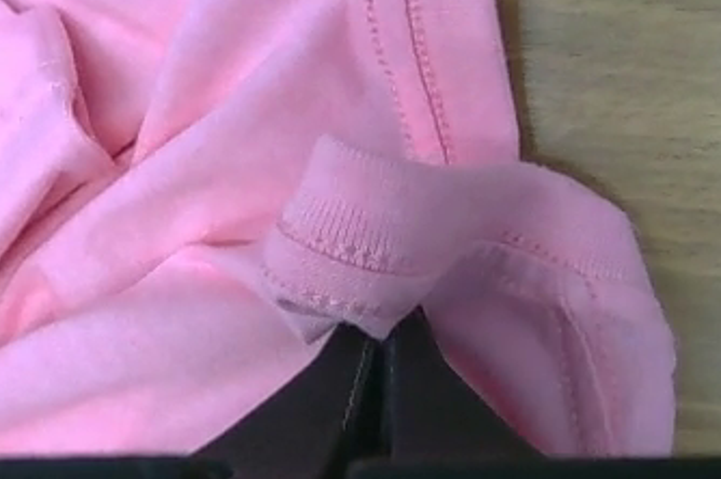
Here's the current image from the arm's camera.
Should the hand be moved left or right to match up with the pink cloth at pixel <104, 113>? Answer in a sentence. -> Relative to my fingers, the pink cloth at pixel <104, 113> is on my left.
